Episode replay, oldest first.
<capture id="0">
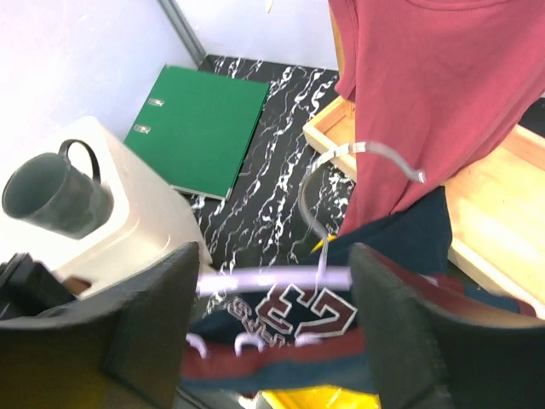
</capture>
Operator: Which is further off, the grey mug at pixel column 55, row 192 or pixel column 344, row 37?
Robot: grey mug at pixel column 55, row 192
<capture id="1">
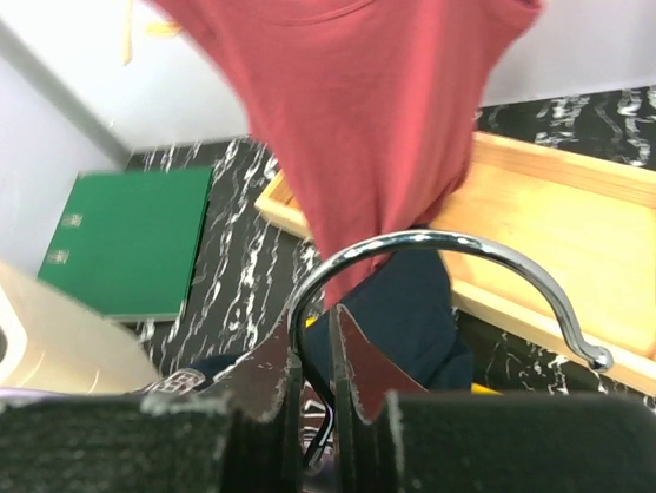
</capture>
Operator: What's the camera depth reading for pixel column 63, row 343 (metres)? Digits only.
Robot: 0.509
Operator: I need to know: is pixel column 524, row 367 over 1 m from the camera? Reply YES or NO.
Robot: NO
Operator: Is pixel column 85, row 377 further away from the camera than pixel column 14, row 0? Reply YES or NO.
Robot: NO
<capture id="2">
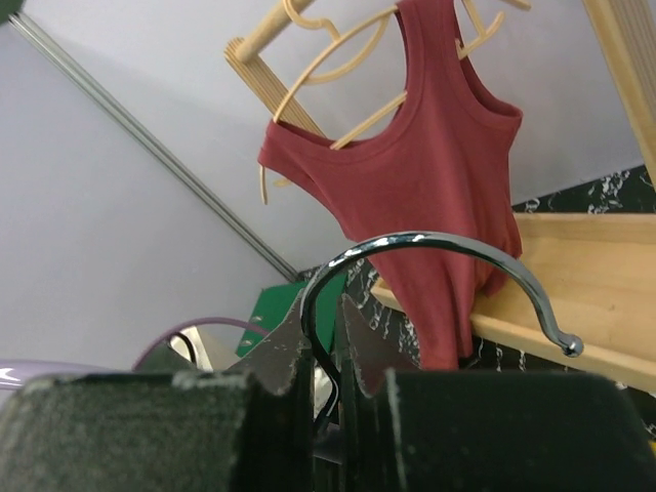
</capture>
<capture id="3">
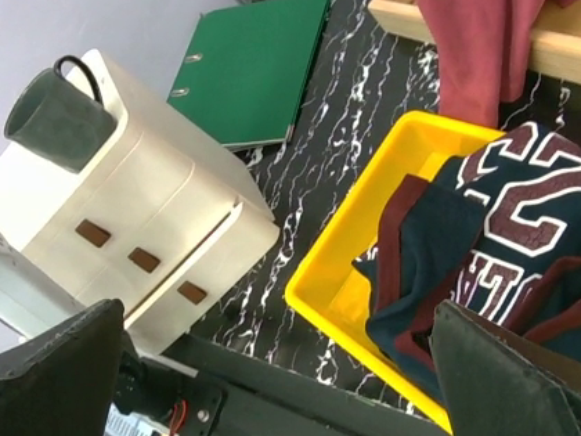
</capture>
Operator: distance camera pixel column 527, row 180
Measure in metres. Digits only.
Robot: 0.420
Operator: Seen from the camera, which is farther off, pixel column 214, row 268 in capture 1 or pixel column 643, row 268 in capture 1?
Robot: pixel column 214, row 268 in capture 1
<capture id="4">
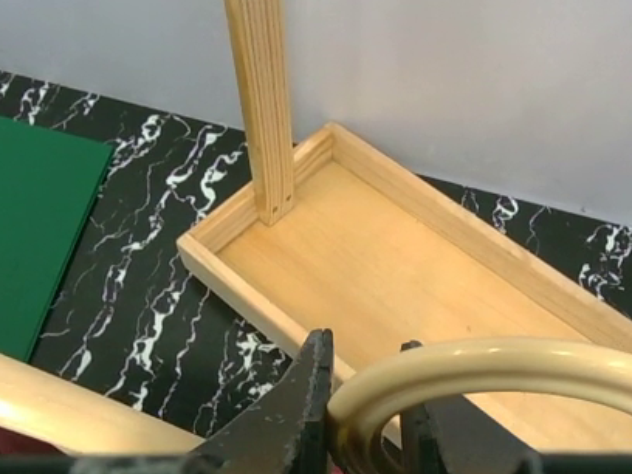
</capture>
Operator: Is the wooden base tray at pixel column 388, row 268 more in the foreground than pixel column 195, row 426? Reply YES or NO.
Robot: NO
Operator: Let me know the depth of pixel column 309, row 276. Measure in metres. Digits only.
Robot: 0.659
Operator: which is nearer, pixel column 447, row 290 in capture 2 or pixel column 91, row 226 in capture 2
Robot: pixel column 447, row 290 in capture 2
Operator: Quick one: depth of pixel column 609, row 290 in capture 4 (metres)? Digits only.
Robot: 0.650
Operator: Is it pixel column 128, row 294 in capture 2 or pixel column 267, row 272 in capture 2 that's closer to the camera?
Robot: pixel column 128, row 294 in capture 2
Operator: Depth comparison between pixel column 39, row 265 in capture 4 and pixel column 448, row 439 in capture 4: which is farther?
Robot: pixel column 39, row 265 in capture 4
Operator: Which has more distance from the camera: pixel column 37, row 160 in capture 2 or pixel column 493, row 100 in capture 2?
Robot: pixel column 37, row 160 in capture 2
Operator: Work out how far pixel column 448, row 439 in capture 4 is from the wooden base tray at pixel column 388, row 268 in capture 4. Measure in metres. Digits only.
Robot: 0.584
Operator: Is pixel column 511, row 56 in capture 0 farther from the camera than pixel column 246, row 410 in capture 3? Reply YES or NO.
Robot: NO
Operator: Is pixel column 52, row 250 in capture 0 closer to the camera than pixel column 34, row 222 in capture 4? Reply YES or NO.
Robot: YES
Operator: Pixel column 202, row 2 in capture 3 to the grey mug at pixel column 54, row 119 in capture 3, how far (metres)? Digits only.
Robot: 0.614
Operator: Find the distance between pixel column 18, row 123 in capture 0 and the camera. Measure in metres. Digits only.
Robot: 0.607
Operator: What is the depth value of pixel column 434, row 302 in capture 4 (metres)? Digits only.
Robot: 0.638
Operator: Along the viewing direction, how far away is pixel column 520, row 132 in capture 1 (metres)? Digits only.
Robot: 0.697
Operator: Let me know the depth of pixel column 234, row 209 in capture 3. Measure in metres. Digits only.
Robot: 0.685
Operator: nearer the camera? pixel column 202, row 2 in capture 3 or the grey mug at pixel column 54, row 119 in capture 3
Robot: grey mug at pixel column 54, row 119 in capture 3
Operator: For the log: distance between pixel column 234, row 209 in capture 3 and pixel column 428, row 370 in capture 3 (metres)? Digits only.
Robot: 0.366
